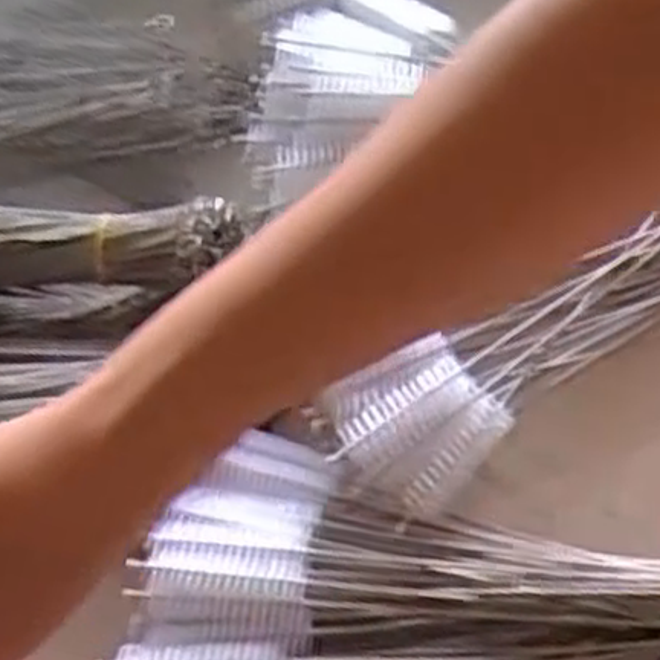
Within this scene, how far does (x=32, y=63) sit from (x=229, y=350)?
0.952 feet

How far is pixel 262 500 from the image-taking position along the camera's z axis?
1.281ft

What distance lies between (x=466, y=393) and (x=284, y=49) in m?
0.174

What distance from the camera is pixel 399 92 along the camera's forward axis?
44.1cm

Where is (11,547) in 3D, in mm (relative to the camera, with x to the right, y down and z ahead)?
(-79, 53, 301)

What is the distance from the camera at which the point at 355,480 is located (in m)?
0.394

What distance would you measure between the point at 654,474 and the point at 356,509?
10.8cm

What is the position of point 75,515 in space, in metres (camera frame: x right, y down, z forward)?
(-0.065, 0.047, 0.305)

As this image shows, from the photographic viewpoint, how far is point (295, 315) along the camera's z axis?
0.307 metres

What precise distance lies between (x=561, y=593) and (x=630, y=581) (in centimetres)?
2.1

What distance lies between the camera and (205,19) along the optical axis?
56.3 centimetres

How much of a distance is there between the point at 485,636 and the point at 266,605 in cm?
6.8

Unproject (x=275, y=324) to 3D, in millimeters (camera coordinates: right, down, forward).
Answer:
(-14, -2, 306)

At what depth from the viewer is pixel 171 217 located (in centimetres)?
45.1

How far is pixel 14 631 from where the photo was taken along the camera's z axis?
30.7cm

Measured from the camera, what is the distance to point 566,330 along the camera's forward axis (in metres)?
0.412

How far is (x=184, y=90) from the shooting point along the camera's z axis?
20.93 inches

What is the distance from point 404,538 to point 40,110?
10.82 inches
